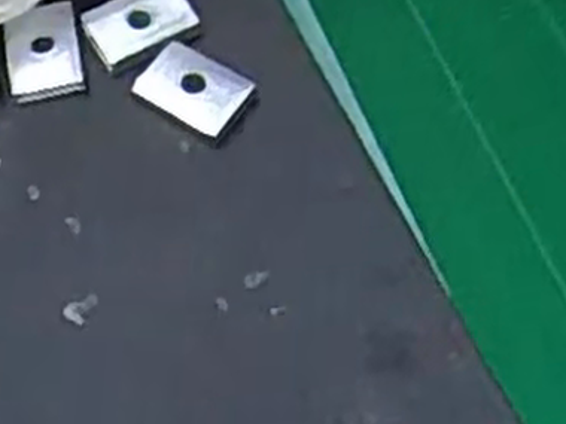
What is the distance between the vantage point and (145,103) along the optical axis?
0.31m

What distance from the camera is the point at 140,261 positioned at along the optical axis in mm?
288

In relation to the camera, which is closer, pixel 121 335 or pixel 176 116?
pixel 121 335

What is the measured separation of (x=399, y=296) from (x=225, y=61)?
79mm

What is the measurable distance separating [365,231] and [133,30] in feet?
0.28

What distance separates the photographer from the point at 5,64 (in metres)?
0.32

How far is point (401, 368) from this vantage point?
0.28 m

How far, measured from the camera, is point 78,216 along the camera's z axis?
29.6cm

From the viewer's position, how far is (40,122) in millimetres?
313

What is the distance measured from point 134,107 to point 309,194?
0.176ft

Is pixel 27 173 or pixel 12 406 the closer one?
pixel 12 406

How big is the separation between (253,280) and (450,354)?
0.164 feet

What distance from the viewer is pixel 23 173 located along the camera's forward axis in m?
0.30

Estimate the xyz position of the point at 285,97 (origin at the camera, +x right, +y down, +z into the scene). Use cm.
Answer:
(0.1, -3.0, 31.5)

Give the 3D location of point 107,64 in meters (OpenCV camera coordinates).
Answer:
(-0.048, -0.040, 0.319)

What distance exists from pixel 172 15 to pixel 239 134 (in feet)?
0.13

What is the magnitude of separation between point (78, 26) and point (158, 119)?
36mm

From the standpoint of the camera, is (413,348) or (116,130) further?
(116,130)

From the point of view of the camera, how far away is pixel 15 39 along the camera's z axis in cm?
31.5

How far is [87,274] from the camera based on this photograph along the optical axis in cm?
28.7

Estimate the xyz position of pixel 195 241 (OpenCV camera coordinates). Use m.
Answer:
(-0.022, 0.007, 0.291)
